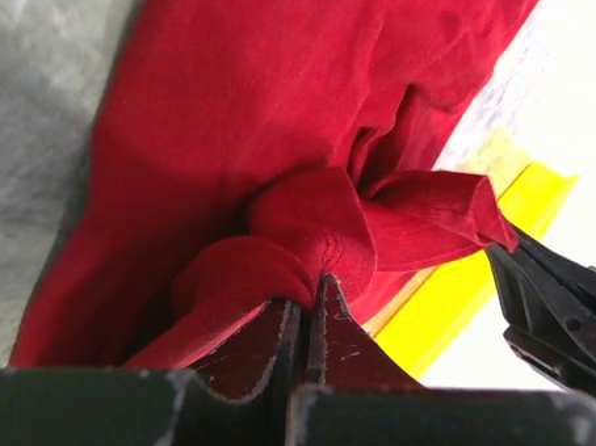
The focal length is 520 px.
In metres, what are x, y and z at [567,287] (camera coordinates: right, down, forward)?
(0.154, 0.037, 0.282)

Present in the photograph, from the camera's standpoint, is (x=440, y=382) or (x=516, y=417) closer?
(x=516, y=417)

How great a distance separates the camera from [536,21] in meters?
0.339

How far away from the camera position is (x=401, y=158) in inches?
10.44

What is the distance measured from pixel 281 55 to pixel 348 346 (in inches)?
4.01

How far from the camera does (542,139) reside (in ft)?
2.053

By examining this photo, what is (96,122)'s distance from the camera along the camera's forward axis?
144 mm

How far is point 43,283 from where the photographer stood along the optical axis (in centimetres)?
16.8

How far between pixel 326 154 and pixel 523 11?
15.0 cm

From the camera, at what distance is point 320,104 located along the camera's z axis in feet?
0.624

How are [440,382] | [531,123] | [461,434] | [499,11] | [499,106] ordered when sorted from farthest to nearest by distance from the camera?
[440,382], [531,123], [499,106], [499,11], [461,434]

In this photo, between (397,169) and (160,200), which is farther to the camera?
(397,169)

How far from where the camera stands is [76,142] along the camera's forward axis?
0.144 meters

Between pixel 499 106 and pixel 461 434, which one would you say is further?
pixel 499 106

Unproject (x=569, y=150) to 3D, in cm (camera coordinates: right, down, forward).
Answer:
(43.4, -11.7, 79.0)

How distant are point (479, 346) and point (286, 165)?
0.765 meters

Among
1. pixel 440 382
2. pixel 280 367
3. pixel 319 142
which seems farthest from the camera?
pixel 440 382

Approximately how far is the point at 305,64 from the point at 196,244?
0.079 metres

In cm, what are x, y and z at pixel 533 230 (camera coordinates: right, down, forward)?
(29.7, 0.9, 62.7)

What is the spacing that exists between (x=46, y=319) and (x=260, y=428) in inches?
5.73

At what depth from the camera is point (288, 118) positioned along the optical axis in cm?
18.2

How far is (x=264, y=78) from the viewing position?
6.32 inches

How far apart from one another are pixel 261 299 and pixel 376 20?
108mm
